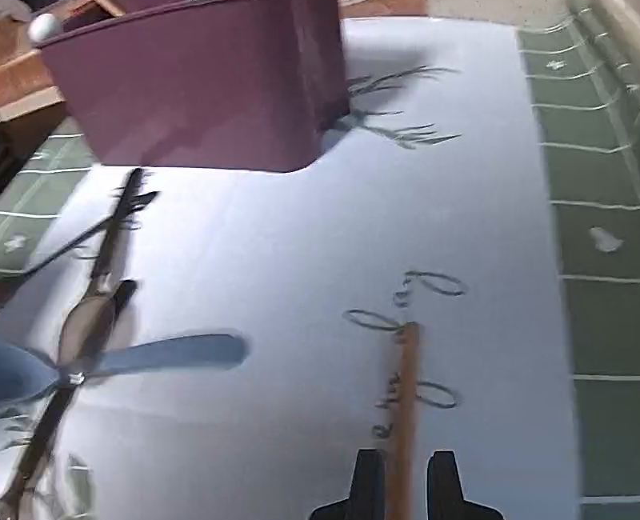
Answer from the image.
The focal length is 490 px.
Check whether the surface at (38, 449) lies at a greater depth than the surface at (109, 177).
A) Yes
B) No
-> B
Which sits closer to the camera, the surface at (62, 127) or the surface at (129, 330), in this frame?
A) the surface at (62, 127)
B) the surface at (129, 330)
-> B
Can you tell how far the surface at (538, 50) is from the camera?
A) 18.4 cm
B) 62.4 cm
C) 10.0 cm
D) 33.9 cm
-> D
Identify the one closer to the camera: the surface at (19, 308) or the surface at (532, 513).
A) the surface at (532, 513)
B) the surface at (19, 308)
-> A
